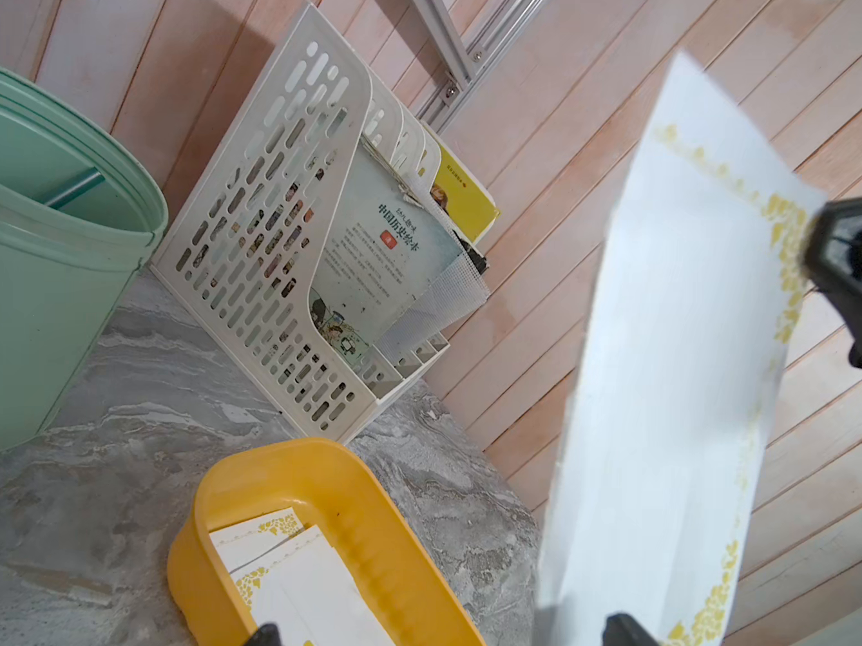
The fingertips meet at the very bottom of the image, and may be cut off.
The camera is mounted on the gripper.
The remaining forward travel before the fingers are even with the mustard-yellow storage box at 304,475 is 22.0 centimeters.
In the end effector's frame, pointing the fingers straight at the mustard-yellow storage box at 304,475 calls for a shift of 11.4 centimeters left and 12.8 centimeters down.
